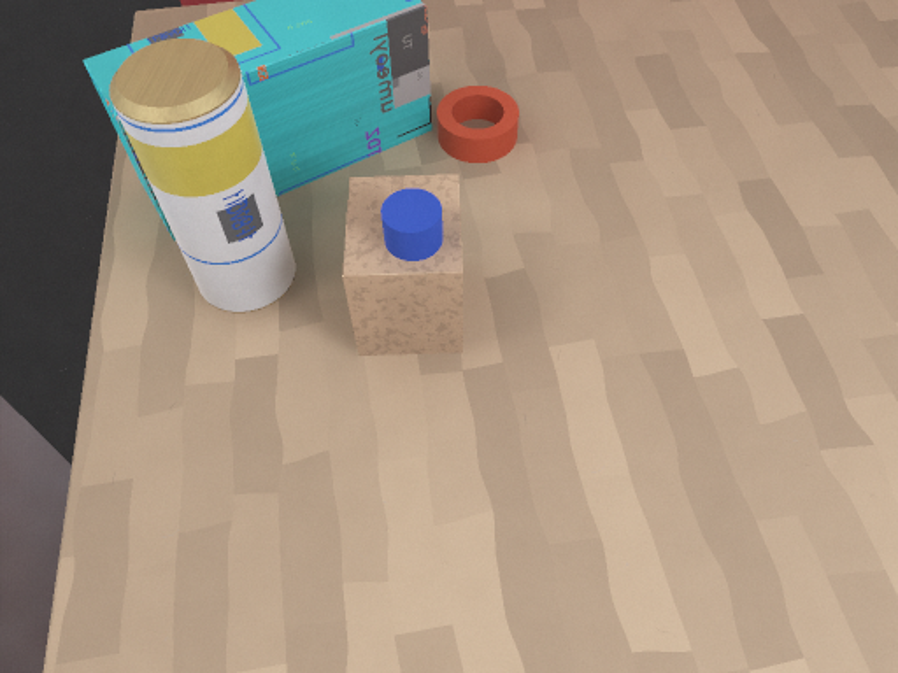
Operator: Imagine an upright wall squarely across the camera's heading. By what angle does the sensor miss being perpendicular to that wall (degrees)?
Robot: 34
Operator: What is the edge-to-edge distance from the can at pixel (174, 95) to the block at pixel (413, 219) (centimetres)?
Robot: 3.6
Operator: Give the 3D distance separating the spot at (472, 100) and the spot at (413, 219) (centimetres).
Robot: 18.3
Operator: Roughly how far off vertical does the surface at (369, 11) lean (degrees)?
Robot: 90
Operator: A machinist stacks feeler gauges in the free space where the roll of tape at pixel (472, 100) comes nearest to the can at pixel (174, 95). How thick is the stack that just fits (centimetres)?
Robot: 12.0
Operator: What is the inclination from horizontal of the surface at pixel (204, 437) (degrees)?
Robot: 0
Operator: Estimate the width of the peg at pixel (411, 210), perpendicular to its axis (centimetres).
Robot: 2.7
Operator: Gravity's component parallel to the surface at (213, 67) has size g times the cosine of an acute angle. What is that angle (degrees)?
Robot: 90
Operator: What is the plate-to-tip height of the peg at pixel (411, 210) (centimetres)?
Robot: 1.9
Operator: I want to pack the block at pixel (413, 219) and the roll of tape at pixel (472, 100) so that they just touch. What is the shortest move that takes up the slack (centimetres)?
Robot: 7.8
